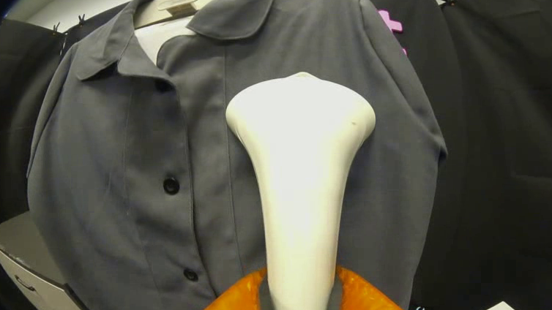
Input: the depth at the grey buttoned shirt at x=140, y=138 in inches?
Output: Its depth is about 7.4 in.
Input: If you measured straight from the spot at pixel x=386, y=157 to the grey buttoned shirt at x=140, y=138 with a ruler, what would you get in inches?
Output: I get 8.2 in.
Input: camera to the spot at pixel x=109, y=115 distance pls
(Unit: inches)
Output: Around 7.5 in.
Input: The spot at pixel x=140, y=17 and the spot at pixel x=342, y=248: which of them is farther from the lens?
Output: The spot at pixel x=140, y=17, it's more distant.
